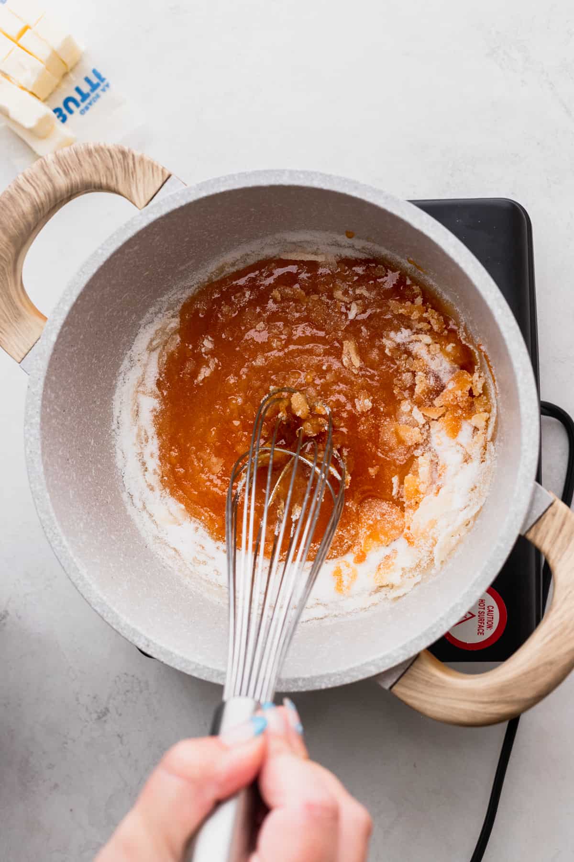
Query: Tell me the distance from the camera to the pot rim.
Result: 384 mm.
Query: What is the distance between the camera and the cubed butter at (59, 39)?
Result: 500 mm.
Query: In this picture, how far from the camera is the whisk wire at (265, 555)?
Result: 483 mm.
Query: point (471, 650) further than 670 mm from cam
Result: Nope.
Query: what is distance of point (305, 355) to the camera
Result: 483 mm.
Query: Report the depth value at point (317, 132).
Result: 509 mm.
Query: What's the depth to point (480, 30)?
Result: 507 mm.
